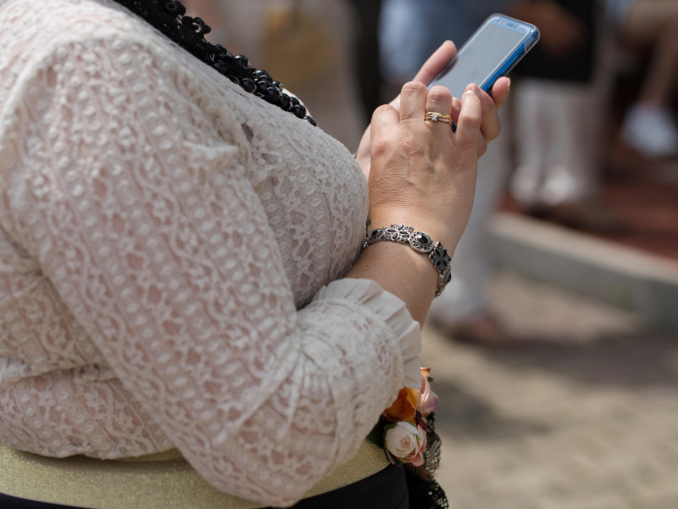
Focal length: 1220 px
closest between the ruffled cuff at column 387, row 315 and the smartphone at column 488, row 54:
ruffled cuff
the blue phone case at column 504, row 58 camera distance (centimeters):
111
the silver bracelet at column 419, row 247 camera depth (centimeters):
95
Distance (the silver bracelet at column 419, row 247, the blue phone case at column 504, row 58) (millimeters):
253
